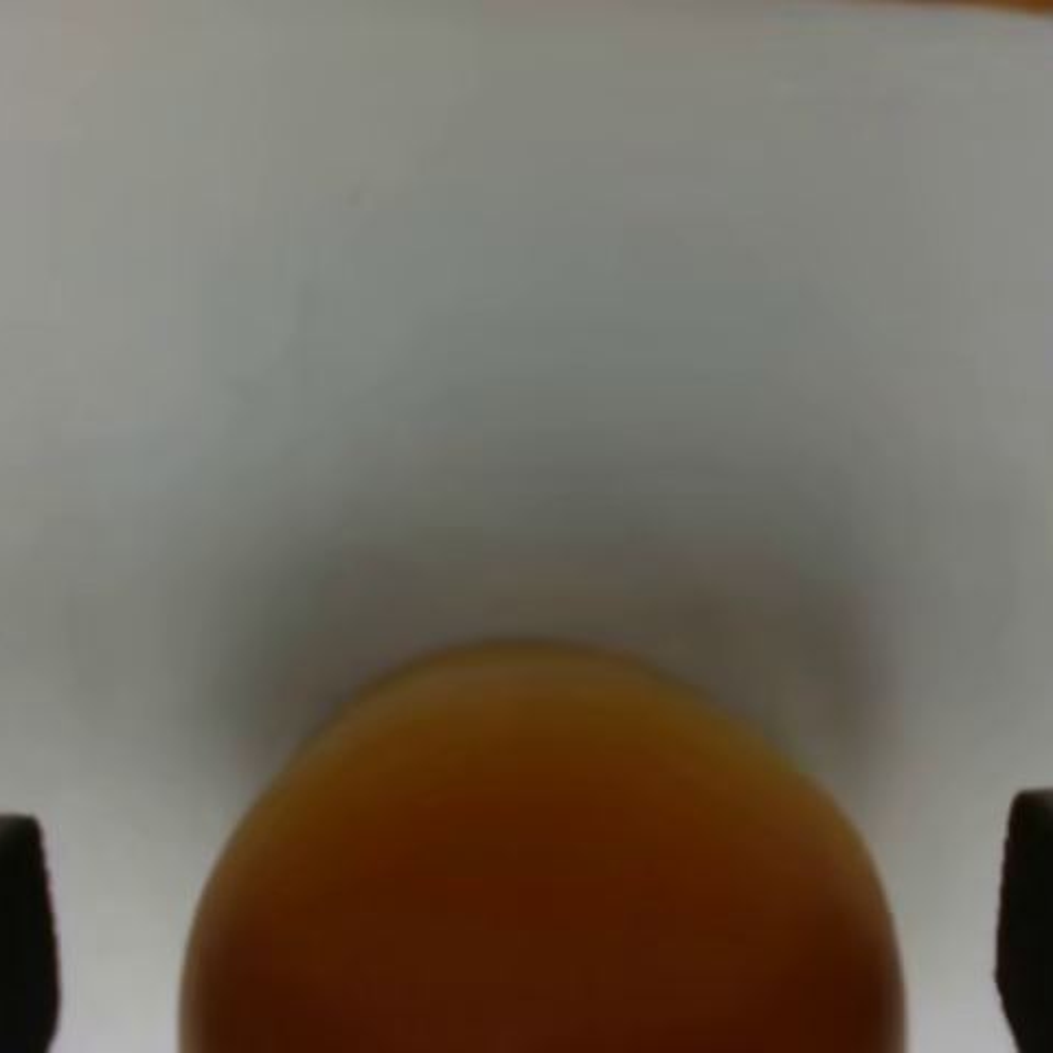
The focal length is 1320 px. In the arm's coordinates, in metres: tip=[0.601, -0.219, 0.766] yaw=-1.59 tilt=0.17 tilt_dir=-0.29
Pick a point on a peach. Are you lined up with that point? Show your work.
Peach: pixel (547, 863)
Going straight down, the gripper lands at: (531, 874)
Offset right in the picture ≈ 0.001 m
Offset up in the picture ≈ 0.007 m
Picture right, in the arm's axes = (cos(yaw), sin(yaw)) = (cos(-1.59), sin(-1.59)) = (-0.019, -1.000)
Picture up, in the arm's axes = (-sin(yaw), cos(yaw)) = (1.000, -0.019)
Move = offset right · picture right + offset up · picture up = 0.001 · (-0.019, -1.000) + 0.007 · (1.000, -0.019) = (0.007, -0.001) m
New position = tip + move = (0.601, -0.219) + (0.007, -0.001) = (0.608, -0.220) m
Length of the move = √(0.007² + (-0.001)²) = 0.007 m
Lined up (within 0.02 m)? 0.007 < 0.02, so yes
